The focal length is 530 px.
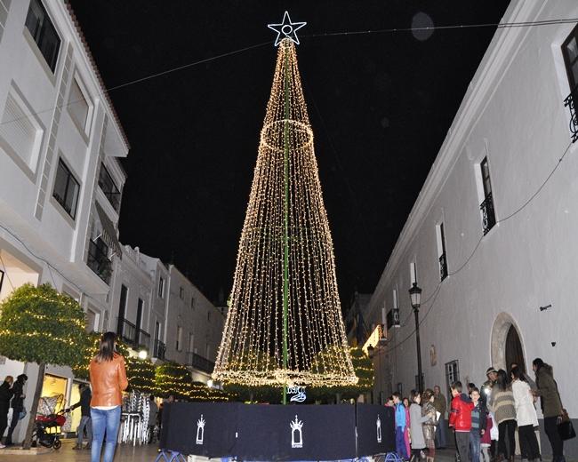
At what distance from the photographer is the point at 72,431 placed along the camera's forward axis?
19297 millimetres

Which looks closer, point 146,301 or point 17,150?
point 17,150

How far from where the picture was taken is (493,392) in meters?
9.48

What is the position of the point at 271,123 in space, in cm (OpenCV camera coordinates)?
(-44, -277, 1360)

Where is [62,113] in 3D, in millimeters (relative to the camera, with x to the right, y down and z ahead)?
(-6388, -3326, 15000)

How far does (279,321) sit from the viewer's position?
22.5m

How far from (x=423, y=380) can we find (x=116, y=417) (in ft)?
52.2

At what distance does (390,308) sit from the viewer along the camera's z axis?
1120 inches

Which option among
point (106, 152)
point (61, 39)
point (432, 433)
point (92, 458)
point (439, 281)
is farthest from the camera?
point (106, 152)

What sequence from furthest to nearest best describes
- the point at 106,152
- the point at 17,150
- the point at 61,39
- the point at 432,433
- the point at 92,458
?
the point at 106,152
the point at 61,39
the point at 17,150
the point at 432,433
the point at 92,458

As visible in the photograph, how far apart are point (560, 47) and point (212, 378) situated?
1018 cm

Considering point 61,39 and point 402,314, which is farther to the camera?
point 402,314

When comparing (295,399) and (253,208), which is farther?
(295,399)

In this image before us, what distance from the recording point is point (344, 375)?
13.2 metres

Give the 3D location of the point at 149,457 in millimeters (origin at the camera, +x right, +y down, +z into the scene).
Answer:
(-3018, 4908, 11523)

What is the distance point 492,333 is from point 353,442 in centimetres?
685

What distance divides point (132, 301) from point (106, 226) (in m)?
7.33

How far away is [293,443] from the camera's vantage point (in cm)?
711

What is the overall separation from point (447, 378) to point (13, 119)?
1419 cm

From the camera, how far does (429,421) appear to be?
35.1ft

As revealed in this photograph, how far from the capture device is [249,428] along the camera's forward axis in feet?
23.2

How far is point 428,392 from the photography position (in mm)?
11688

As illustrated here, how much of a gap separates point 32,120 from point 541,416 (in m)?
13.2
